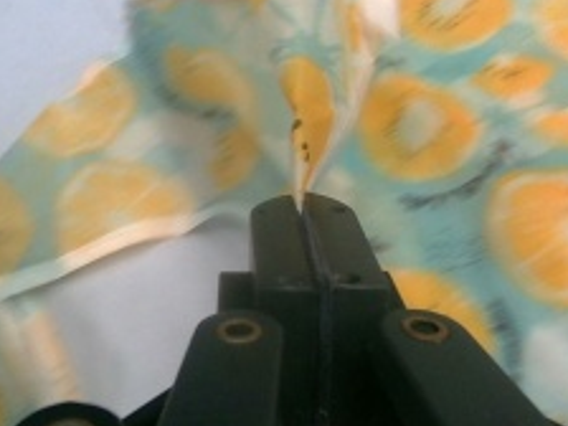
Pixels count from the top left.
Q1. Find the depth of the spot at <1, 300>. Use inches.
A1. 6.5 in

Q2. What's the length of the vector from the spot at <3, 401> to the spot at <457, 87> (inches)?
A2. 7.5 in

Q3. Which one is closer up, the spot at <386, 343> or the spot at <229, 166>?
A3. The spot at <386, 343>

Q4. Could you check which is nearer to the camera, the spot at <457, 87> or the spot at <259, 252>?
A4. The spot at <259, 252>

Q5. What's the length of the vector from the spot at <386, 343> to the spot at <450, 130> (inches)?
A5. 5.9 in

Q6. which one is more distant the spot at <3, 401> or the spot at <450, 130>
A6. The spot at <450, 130>

